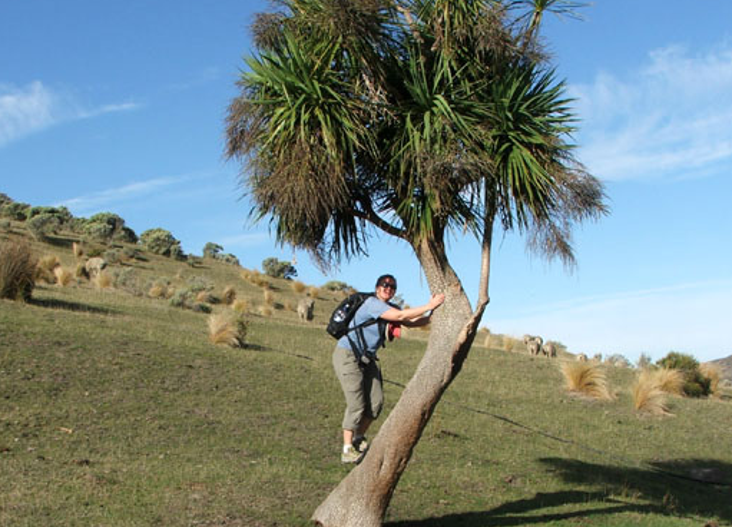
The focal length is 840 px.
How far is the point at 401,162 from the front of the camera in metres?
8.48

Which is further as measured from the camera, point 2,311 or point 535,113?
point 2,311

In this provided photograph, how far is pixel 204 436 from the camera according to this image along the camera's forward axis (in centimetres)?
1282

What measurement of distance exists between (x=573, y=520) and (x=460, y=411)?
7048 mm

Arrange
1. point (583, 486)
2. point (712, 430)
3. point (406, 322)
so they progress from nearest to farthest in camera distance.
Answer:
1. point (406, 322)
2. point (583, 486)
3. point (712, 430)

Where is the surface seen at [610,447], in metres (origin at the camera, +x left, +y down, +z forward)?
(-4.96, 3.73, 16.91)

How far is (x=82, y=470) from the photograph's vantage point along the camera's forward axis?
10353 millimetres

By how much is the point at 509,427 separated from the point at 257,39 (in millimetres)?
10348

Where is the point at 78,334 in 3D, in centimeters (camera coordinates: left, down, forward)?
(591, 145, 1732)

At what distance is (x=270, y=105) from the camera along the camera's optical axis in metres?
8.85

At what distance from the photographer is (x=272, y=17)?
9.28 meters

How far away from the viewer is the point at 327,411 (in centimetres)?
1571

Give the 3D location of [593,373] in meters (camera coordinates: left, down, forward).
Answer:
(-6.04, 2.90, 22.13)

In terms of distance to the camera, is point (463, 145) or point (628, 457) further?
point (628, 457)

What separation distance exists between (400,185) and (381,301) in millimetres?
1204

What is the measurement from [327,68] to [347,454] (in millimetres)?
4051

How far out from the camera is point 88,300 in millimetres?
24492

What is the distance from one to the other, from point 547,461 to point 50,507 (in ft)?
28.4

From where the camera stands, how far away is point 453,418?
16.6m

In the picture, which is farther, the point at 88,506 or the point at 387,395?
the point at 387,395

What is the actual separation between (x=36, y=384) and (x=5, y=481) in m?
4.51

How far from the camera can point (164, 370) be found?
16114 millimetres

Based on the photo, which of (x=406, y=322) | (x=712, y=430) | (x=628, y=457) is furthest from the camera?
(x=712, y=430)
